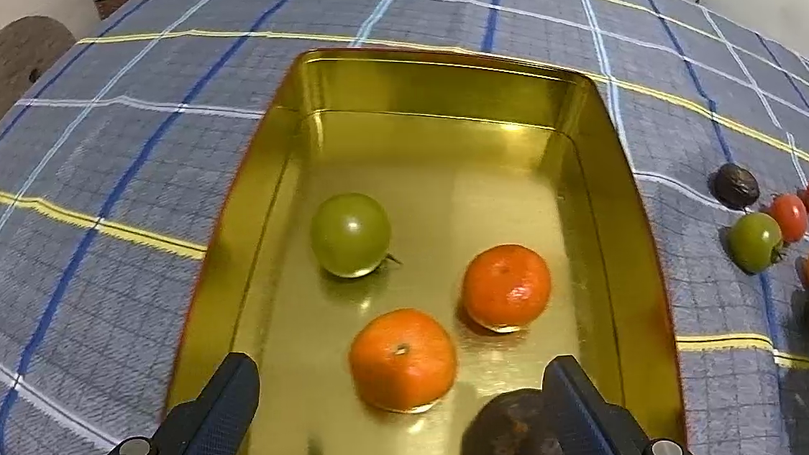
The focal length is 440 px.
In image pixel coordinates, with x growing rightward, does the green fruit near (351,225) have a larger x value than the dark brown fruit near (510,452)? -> No
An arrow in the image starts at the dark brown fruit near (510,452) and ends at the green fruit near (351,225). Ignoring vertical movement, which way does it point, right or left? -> Left
